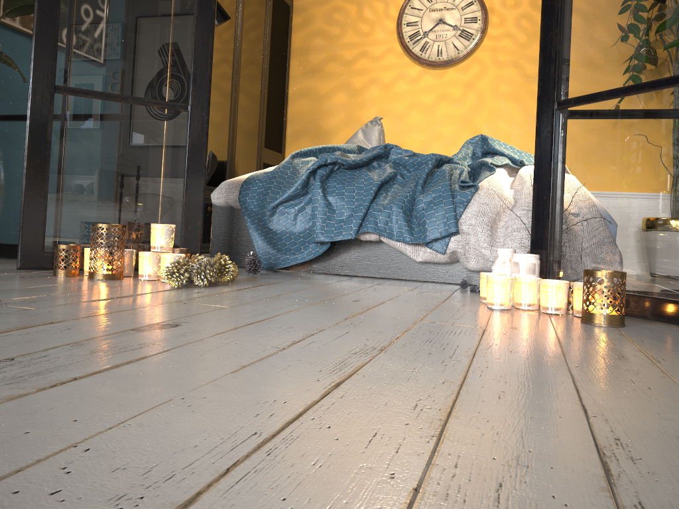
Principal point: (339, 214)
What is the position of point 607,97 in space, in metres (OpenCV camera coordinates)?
(0.80, -0.35, 1.76)

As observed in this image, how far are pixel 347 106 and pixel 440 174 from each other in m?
2.54

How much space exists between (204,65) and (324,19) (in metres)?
2.97

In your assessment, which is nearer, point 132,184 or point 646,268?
point 646,268

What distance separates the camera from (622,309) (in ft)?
5.05

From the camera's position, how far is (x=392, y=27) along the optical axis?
4895 millimetres

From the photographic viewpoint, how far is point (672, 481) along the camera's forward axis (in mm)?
534

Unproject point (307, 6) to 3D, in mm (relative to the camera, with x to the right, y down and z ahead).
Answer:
(-281, -1815, 5130)

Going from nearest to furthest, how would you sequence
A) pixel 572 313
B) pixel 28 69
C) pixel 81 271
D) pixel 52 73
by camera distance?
1. pixel 572 313
2. pixel 52 73
3. pixel 81 271
4. pixel 28 69

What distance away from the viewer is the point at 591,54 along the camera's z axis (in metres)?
1.83

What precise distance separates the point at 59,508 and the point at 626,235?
64.0 inches

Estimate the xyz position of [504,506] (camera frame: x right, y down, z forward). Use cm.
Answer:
(13, 23, 47)

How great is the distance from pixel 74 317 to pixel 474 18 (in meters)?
4.19

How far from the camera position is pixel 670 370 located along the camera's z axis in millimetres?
1013

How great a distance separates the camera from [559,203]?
191cm

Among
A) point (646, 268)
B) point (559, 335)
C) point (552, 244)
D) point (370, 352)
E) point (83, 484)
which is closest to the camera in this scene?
point (83, 484)

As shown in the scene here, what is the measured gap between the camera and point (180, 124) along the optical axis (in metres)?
2.31

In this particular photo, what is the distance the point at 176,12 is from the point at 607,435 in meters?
2.16

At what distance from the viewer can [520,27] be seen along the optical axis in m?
4.59

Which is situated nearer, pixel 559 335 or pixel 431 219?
pixel 559 335

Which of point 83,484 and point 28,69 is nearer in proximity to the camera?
point 83,484

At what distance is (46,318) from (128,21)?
141 centimetres

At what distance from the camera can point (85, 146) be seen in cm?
215
